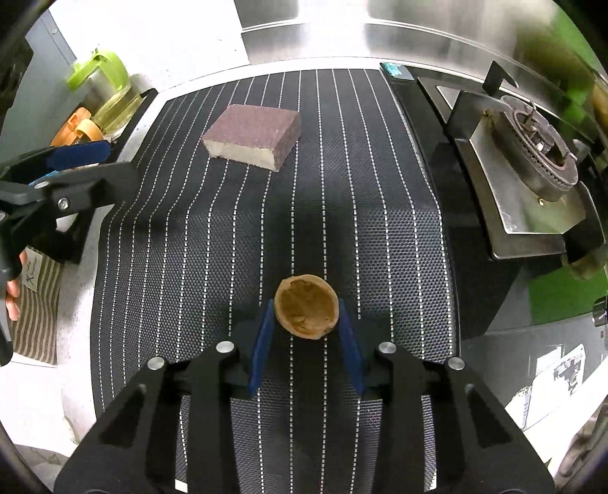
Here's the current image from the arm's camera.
<question>Camera distance of point <371, 184>? Measure in cm. A rough figure will do. Reply in plain English.</question>
<answer>Measured from the camera, point <371, 184> is 16 centimeters away.</answer>
<question>Give the depth of point <159, 216> relative to the camera. Measure in cm. A rough figure will do. Reply in plain English.</question>
<answer>Along the camera's viewing axis, point <159, 216> is 17 centimeters out.</answer>
<question>Point <386, 68> or the small round brown cup-shaped shell seen at <306, 311>, which one's closer? Reply in plain English.</question>
<answer>Checking the small round brown cup-shaped shell seen at <306, 311> against point <386, 68>, the one with less depth is the small round brown cup-shaped shell seen at <306, 311>.</answer>
<question>Please report the distance between the lens and point <111, 263>. Measure in cm. A rough figure will do. Reply in plain English.</question>
<answer>The distance between the lens and point <111, 263> is 16 centimeters.</answer>
<question>Point <260, 232> vs point <319, 322>: how much deeper into the scene is the first? Measure in cm. A rough figure will do. Reply in plain English.</question>
<answer>Measured from the camera, point <260, 232> sits behind point <319, 322> by 4 centimeters.</answer>
